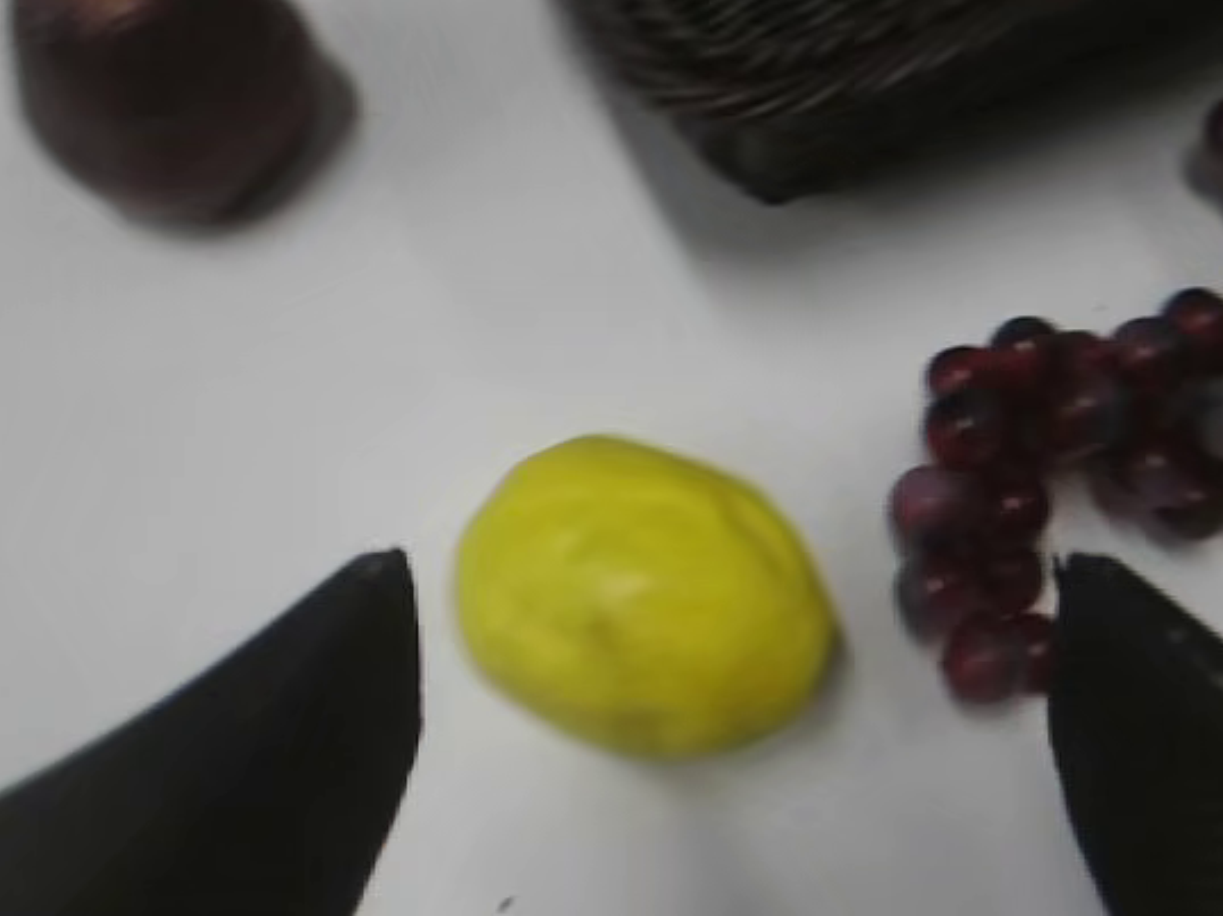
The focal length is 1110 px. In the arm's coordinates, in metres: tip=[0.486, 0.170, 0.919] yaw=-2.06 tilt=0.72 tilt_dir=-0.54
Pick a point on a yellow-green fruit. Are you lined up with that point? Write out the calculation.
Yellow-green fruit: pixel (717, 642)
Where the gripper would land if lowered vertically: (699, 676)
Offset right in the picture ≈ 0.003 m
Offset up in the picture ≈ 0.006 m
Picture right, in the arm's axes = (cos(yaw), sin(yaw)) = (cos(-2.06), sin(-2.06)) = (-0.470, -0.883)
Picture up, in the arm's axes = (-sin(yaw), cos(yaw)) = (0.883, -0.470)
Move = offset right · picture right + offset up · picture up = 0.003 · (-0.470, -0.883) + 0.006 · (0.883, -0.470) = (0.004, -0.005) m
Target = tip + move = (0.486, 0.170) + (0.004, -0.005) = (0.490, 0.165) m
Length of the move = √(0.004² + (-0.005)²) = 0.006 m
Lined up (within 0.02 m)? 0.006 < 0.02, so yes
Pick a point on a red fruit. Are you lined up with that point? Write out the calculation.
Red fruit: pixel (985, 660)
Where the gripper would land if lowered vertically: (699, 676)
Offset right in the picture ≈ 0.062 m
Offset up in the picture ≈ 0.006 m
Picture right, in the arm's axes = (cos(yaw), sin(yaw)) = (cos(-2.06), sin(-2.06)) = (-0.470, -0.883)
Picture up, in the arm's axes = (-sin(yaw), cos(yaw)) = (0.883, -0.470)
Move = offset right · picture right + offset up · picture up = 0.062 · (-0.470, -0.883) + 0.006 · (0.883, -0.470) = (-0.024, -0.058) m
Target = tip + move = (0.486, 0.170) + (-0.024, -0.058) = (0.462, 0.112) m
Length of the move = √((-0.024)² + (-0.058)²) = 0.063 m
Lined up (within 0.02 m)? 0.063 ≥ 0.02, so no
